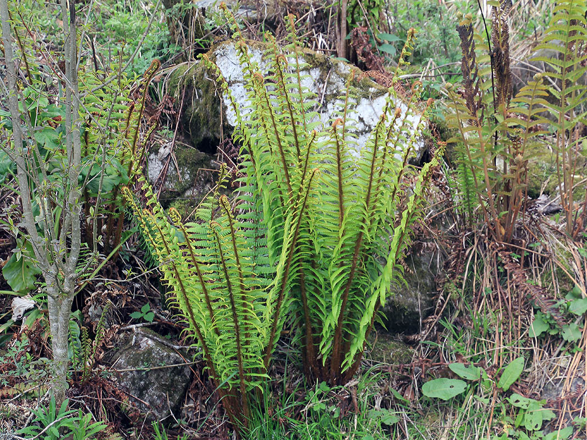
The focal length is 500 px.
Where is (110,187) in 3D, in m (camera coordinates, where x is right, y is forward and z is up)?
(-0.84, 2.34, 0.15)

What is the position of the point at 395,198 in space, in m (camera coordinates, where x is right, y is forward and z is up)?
(0.46, 2.26, 0.10)

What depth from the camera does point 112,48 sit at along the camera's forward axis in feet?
12.0

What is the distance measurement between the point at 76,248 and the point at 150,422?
3.03ft

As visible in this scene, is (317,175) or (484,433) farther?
(484,433)

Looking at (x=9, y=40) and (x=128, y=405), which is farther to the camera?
(x=128, y=405)

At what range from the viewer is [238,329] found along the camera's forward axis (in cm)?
206

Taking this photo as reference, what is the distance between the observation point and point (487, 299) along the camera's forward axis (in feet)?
9.19

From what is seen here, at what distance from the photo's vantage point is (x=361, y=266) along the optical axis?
2.26 m

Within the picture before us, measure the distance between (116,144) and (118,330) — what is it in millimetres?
925

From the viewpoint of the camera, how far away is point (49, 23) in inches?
141

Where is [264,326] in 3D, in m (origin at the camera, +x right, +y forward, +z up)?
(-0.12, 2.11, -0.45)

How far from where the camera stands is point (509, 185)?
2793mm

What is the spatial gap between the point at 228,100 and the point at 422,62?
6.22ft

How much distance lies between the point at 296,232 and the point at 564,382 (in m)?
1.64

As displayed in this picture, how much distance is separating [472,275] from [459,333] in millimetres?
344

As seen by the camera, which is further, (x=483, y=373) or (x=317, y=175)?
(x=483, y=373)

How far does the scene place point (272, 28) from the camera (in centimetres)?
380

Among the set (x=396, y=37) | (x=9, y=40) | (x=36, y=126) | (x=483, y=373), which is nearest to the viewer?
(x=9, y=40)

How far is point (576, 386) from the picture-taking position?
249 centimetres

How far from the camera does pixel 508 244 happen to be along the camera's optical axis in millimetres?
2840

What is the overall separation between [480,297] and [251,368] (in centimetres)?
137

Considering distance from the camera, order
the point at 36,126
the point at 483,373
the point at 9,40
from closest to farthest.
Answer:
1. the point at 9,40
2. the point at 36,126
3. the point at 483,373
